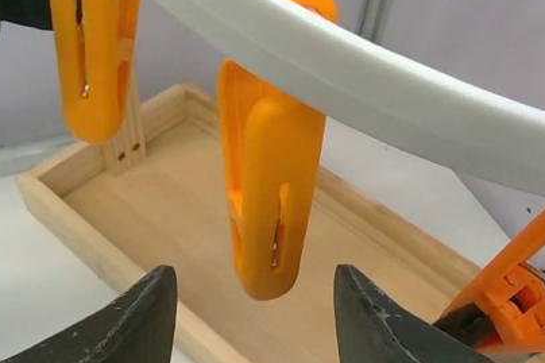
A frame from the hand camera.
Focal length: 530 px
Input: how far the orange clip at 270,131 from gripper fingers
Answer in a sentence.
Output: Right now, the orange clip at 270,131 is 2.4 inches from the gripper tips.
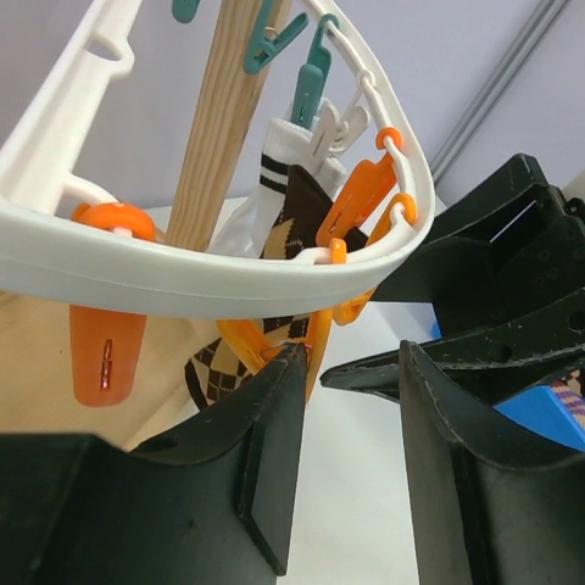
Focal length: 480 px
Input: how far the teal clip at 261,51 from gripper fingers
Answer in a sentence.
Output: Right now, the teal clip at 261,51 is 11.2 inches from the gripper tips.
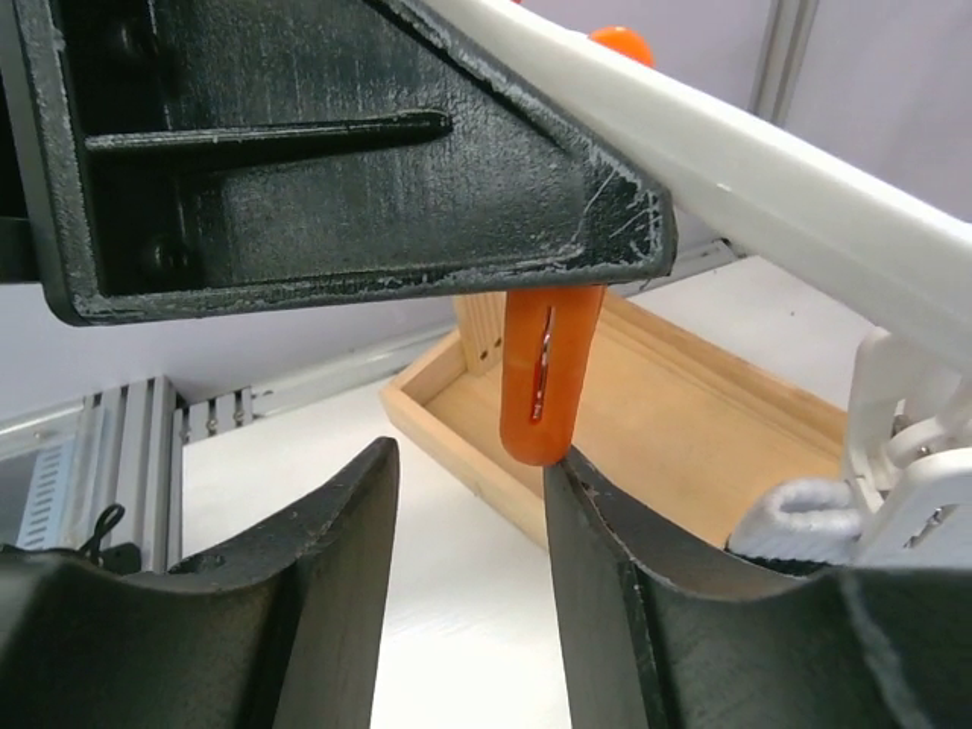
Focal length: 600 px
Input: how far the orange clip from gripper fingers
Answer in a sentence.
Output: Right now, the orange clip is 2.5 inches from the gripper tips.
